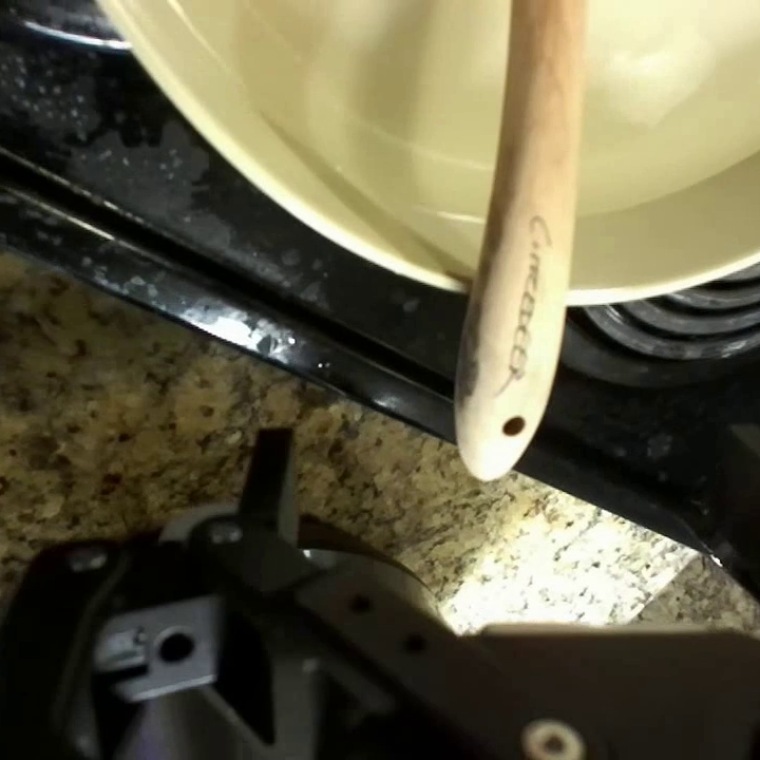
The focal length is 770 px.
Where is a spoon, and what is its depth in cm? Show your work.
Position in the image: (530, 232)
Opposite edges: (484, 233), (571, 246)
Span in the image = sqrt((571 - 484)^2 + (246 - 233)^2) = 88 px
Actual span: about 1.9 cm
Distance from the camera = focal length * actual span / span in the image = 770 * 1.9 / 88 = 16.6 cm
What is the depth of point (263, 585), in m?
0.099
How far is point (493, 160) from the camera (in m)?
0.214
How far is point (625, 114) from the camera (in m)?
0.227
